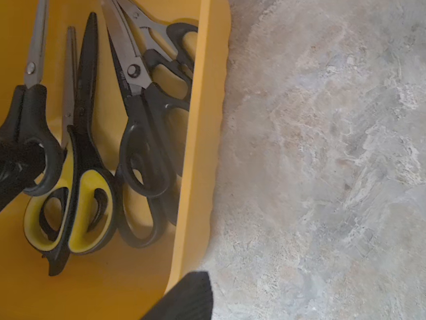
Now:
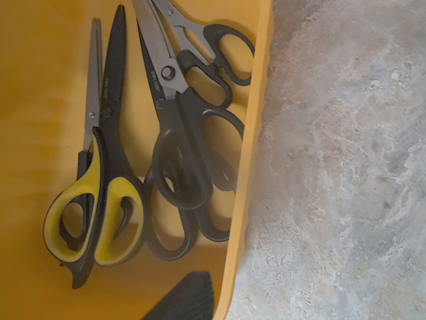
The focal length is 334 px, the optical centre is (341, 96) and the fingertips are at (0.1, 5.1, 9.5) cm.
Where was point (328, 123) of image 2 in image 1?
[287, 110]
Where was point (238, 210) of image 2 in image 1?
[183, 198]
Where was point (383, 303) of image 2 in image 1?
[347, 284]
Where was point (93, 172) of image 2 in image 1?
[68, 167]
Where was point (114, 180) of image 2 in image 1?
[85, 173]
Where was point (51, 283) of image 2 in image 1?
[29, 270]
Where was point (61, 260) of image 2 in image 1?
[38, 249]
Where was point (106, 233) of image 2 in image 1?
[79, 223]
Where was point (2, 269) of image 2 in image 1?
out of view
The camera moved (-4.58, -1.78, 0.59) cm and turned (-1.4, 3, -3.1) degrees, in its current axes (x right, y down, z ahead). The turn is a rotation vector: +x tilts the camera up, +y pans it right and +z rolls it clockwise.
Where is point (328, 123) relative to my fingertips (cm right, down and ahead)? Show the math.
Match in image 1: (287, 110)
Lens distortion: small
Corrected for the turn = (287, 110) rotated by (1.4, -3, 3.1) degrees = (268, 98)
Disparity in x = 268 - 328 = -60 px
Pixels from centre = 268 - 341 = -73 px
Depth = (focal length × move right - pixels from centre × move ahead) / disparity = (334 × (-4.58) - (-73) × 0.59) / (-60) = (-1529.72 - (-43.07)) / (-60) = -1486.65 / (-60) = 24.8 cm
Right of the camera ≈ -1.0 cm
Down from the camera ≈ 1.8 cm
From the fingertips = (right, down, depth) - fingertips = (-1.0, 1.8, 24.8) - (0.1, 5.1, 9.5) = (-1.1, -3.3, 15.3) cm
Would closing now pinch that exact spot? no
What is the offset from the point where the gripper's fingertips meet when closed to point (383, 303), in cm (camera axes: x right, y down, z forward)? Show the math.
Match in image 1: (347, 284)
Lens distortion: small
Corrected for the turn = (347, 284) rotated by (1.4, -3, 3.1) degrees = (320, 273)
Disparity in x = 320 - 383 = -63 px
Pixels from centre = 320 - 341 = -21 px
Depth = (focal length × move right - pixels from centre × move ahead) / disparity = (334 × (-4.58) - (-21) × 0.59) / (-63) = (-1529.72 - (-12.39)) / (-63) = -1517.33 / (-63) = 24.1 cm
Right of the camera ≈ 3.0 cm
Down from the camera ≈ 13.9 cm
From the fingertips = (right, down, depth) - fingertips = (3.0, 13.9, 24.1) - (0.1, 5.1, 9.5) = (2.9, 8.8, 14.6) cm
Would closing now pinch that exact spot? no
